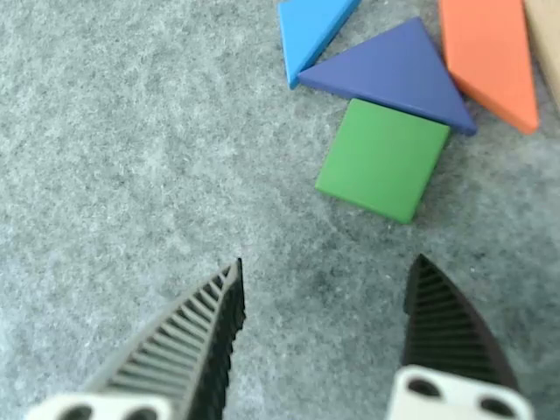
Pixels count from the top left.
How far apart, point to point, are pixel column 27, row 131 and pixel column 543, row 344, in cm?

Approx. 20.6 centimetres

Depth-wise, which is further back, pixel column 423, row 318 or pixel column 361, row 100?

Pixel column 361, row 100

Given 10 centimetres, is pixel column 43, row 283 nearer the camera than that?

No

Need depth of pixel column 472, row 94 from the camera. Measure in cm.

Approx. 12.2 centimetres

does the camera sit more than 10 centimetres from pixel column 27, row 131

Yes

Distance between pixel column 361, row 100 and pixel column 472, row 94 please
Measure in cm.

Approx. 3.3 centimetres

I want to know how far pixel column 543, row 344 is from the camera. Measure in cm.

Approx. 11.6 centimetres

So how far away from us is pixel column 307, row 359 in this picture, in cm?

Approx. 13.0 centimetres

